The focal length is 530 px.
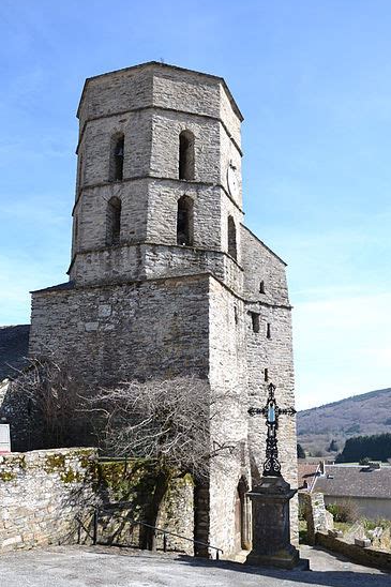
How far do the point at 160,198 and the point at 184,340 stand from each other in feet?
14.9

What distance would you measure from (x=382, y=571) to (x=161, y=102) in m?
14.3

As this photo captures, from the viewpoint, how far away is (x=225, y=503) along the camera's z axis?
13717 mm

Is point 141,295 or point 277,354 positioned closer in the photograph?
point 141,295

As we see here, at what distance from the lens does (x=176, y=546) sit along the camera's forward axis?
11.6 meters

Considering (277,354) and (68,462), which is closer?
(68,462)

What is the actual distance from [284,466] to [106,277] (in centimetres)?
817

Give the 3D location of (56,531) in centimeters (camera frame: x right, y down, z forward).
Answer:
(-255, 437, 974)

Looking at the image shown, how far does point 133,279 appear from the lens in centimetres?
1504

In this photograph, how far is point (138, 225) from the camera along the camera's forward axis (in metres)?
15.6

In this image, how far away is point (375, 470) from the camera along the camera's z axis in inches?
1766

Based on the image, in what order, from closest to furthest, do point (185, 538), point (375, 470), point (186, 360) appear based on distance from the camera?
point (185, 538), point (186, 360), point (375, 470)

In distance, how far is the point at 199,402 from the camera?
1280 centimetres

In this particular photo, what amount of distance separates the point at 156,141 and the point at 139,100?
1.62m

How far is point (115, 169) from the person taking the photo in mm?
16883

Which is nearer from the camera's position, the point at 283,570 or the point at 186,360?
the point at 283,570

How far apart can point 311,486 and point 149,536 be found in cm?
3205

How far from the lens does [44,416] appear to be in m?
14.7

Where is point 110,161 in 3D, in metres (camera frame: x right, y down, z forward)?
(-2.67, -4.17, 16.74)

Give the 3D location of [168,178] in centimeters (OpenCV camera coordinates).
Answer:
(-81, -349, 1606)

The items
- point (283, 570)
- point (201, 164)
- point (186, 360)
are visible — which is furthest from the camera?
point (201, 164)

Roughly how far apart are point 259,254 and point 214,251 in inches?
127

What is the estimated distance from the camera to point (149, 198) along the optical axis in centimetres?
1573
